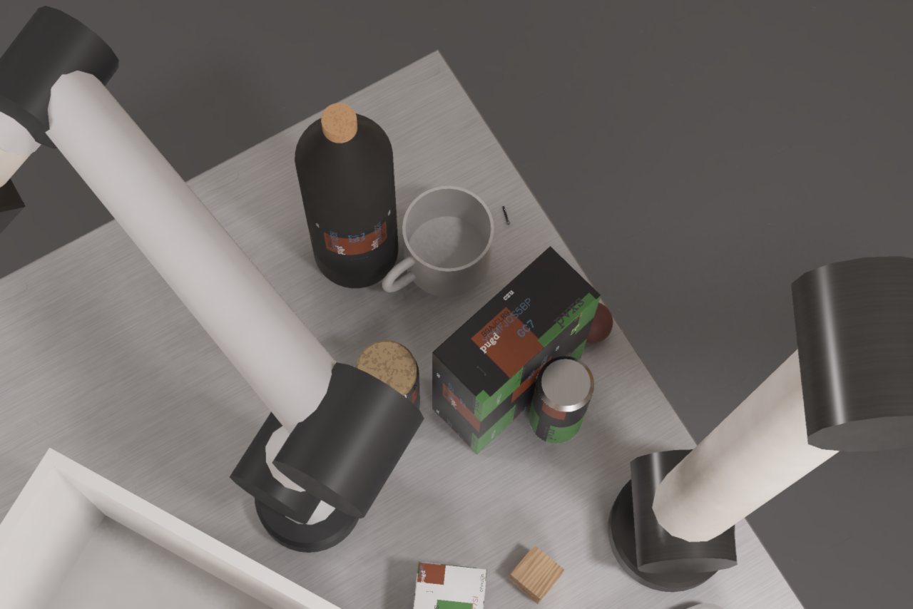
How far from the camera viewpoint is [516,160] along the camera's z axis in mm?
2535

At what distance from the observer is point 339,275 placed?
156.2 centimetres

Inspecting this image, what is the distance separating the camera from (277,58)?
8.488 feet

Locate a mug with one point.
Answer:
(444, 243)

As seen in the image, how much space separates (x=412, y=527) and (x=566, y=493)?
6.11 inches

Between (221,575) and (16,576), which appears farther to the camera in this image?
(221,575)

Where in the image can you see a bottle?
(349,196)

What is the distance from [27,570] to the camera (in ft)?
4.502

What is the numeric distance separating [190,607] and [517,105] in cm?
129.7

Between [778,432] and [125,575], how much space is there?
716mm

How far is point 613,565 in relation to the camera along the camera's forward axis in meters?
1.506

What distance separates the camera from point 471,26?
8.569 ft

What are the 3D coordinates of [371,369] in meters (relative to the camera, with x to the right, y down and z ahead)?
(-0.078, 0.060, 1.433)

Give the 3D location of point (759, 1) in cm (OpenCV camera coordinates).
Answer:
(51.4, -51.4, 263.5)

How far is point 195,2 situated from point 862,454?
1.318 metres

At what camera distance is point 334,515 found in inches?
58.37

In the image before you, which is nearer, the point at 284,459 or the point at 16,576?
the point at 284,459

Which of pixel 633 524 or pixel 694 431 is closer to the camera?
pixel 633 524

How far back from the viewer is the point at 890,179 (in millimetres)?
2534
